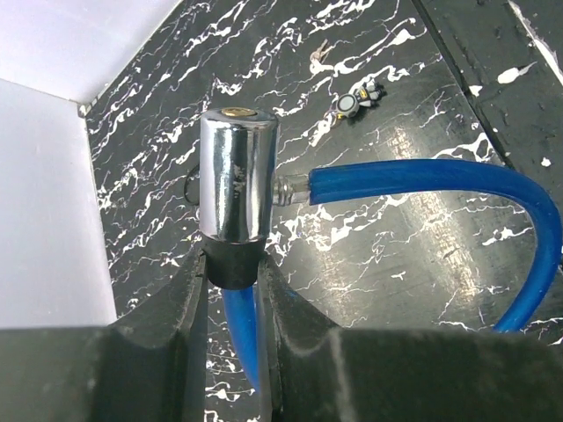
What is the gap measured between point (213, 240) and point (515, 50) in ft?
1.294

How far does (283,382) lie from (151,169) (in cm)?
71.3

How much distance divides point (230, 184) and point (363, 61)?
41.7cm

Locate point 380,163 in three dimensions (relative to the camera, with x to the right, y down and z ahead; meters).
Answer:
(0.035, -0.017, 0.143)

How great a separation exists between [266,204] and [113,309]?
2.464ft

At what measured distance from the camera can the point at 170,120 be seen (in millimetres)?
687

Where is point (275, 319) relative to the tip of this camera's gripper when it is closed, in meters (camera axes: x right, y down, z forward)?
(0.018, 0.004, -0.065)

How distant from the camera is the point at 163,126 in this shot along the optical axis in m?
0.698

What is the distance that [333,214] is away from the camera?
1.576 ft

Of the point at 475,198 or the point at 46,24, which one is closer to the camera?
the point at 475,198

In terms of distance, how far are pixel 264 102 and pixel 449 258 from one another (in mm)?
325

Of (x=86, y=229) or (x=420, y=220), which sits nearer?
(x=420, y=220)

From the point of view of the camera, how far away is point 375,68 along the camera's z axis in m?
0.466

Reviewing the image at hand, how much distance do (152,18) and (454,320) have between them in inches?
30.32

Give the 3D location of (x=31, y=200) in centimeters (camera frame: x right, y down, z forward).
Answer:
(-51.4, -2.3, 72.6)

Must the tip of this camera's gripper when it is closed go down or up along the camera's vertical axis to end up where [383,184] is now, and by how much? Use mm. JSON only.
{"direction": "up", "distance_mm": 29}

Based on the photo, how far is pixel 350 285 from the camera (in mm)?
461

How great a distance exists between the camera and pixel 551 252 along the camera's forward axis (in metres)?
0.222

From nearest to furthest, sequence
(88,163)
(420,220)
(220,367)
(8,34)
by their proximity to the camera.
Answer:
(420,220), (220,367), (8,34), (88,163)

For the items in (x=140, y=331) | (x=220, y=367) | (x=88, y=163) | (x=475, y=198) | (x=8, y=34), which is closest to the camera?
(x=140, y=331)

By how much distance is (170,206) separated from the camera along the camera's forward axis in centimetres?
66.7

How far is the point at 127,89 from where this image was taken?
78.1 cm

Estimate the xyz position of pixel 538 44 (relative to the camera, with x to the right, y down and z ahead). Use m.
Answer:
(0.233, -0.152, 0.374)

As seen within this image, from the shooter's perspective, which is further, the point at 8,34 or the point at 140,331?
the point at 8,34

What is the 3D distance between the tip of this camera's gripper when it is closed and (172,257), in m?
0.536

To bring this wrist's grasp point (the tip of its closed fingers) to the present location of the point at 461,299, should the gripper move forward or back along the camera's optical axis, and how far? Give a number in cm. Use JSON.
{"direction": "forward", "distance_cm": 24.6}

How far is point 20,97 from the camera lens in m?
0.800
